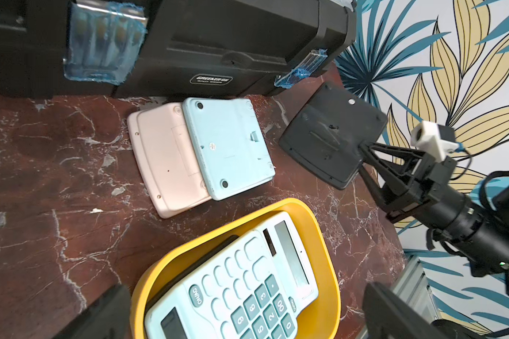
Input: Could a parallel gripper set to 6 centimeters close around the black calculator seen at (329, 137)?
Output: no
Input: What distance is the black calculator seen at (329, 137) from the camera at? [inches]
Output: 14.8 inches from the camera.
